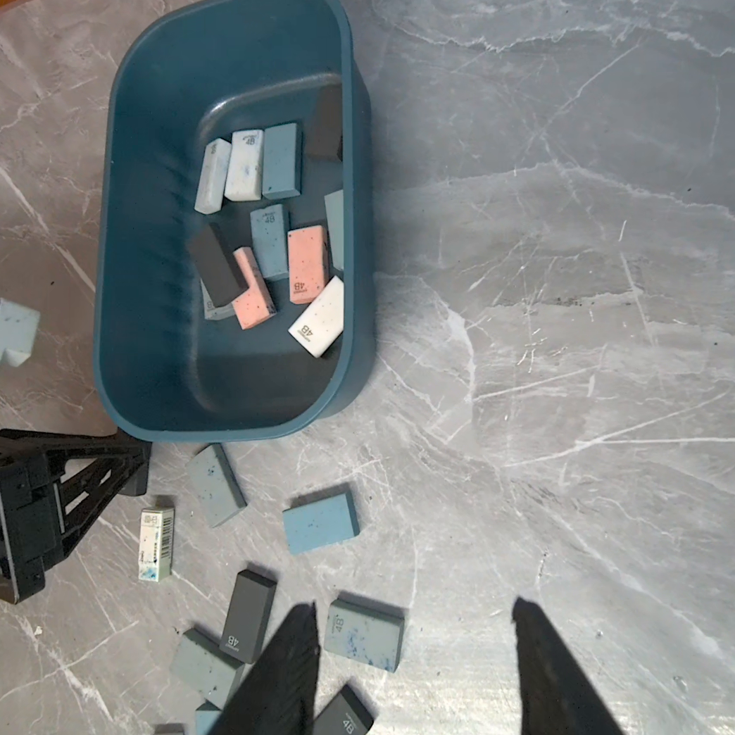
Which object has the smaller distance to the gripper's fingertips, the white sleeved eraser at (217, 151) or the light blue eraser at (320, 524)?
The light blue eraser

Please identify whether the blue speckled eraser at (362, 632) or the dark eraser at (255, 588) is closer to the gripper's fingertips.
The blue speckled eraser

